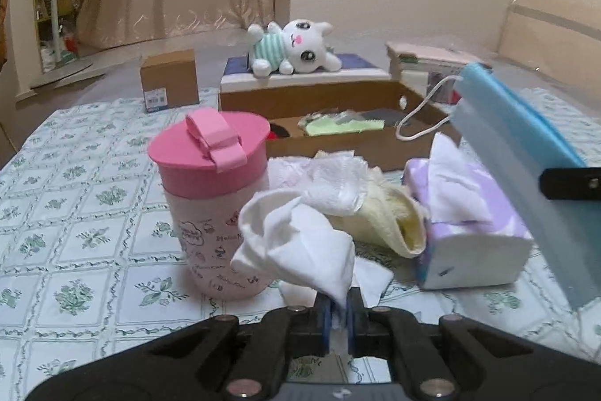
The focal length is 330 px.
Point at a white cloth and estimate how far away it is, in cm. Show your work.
Position in the image: (289, 243)
Edges: (238, 220), (354, 260)
Size in pixels = √((354 − 238)² + (260 − 220)²) = 123 px
Real size ≈ 5.9 cm
Distance = focal length × real size / size in pixels = 330 × 5.9 / 123 = 15.8 cm
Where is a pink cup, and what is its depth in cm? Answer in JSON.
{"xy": [211, 159], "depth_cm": 19.0}
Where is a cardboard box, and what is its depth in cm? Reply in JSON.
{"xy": [169, 79], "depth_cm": 57.7}
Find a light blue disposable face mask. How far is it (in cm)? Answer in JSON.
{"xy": [579, 237], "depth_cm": 15.9}
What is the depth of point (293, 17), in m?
1.288
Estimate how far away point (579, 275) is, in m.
0.164
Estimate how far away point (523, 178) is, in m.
0.190
